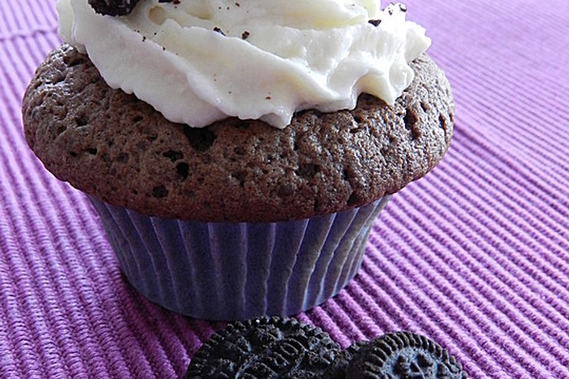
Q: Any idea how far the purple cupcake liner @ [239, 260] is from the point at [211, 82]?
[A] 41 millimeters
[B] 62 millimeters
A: [A] 41 millimeters
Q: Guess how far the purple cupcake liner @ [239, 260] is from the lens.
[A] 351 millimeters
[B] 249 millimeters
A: [B] 249 millimeters
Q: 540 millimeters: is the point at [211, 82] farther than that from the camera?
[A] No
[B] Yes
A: [A] No
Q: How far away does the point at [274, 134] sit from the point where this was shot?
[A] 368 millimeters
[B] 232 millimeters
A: [B] 232 millimeters
